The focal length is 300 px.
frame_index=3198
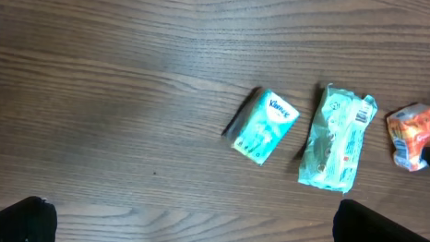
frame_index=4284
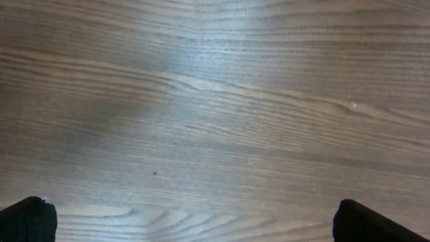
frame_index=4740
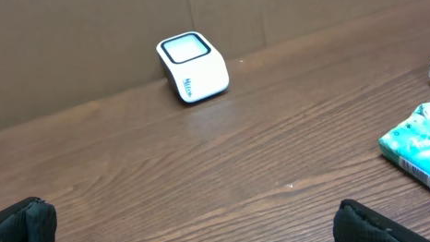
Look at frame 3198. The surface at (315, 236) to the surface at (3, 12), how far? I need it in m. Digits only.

0.454

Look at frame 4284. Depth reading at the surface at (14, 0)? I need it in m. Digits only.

0.271

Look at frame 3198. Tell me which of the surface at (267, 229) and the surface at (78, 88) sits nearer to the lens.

surface at (78, 88)

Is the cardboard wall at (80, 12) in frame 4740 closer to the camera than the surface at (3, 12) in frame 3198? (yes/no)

No

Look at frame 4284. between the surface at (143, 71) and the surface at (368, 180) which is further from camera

surface at (368, 180)

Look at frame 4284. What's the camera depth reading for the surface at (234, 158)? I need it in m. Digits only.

0.364

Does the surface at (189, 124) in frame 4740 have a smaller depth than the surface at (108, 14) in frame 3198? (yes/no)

No

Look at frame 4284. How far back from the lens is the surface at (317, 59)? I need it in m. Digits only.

0.359

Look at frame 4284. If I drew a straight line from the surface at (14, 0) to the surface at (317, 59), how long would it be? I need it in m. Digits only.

0.330

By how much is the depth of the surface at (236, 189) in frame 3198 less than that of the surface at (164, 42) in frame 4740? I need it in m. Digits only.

0.160

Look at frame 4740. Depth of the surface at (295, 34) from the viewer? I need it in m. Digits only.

0.666

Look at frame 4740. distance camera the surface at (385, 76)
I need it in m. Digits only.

0.466

